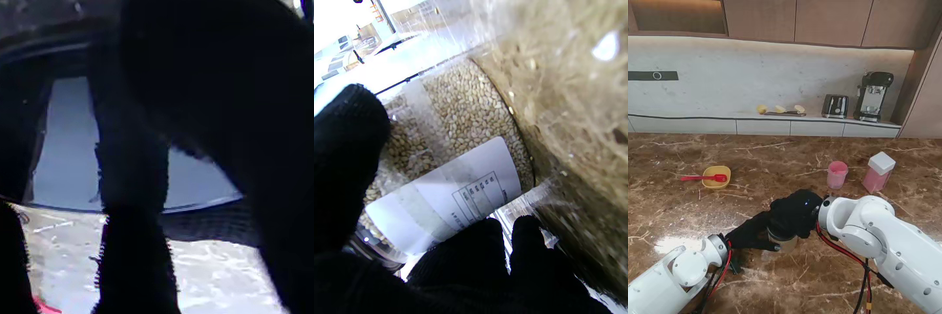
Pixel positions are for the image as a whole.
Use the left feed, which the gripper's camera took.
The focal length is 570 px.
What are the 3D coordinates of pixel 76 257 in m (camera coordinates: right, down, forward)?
(-0.075, 0.093, 0.531)

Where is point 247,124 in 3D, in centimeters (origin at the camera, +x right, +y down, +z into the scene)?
(1.1, -0.4, 7.7)

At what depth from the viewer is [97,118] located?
11.8cm

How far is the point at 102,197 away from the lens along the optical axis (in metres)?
0.143

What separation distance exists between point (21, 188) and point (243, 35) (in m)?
0.075

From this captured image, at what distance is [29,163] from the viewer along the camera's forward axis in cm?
13.0

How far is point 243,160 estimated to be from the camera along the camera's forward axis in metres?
0.077

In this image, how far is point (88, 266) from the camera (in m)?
0.559

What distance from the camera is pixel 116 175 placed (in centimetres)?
13.5

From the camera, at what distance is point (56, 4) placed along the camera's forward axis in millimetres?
104

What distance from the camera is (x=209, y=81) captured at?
3.22 inches
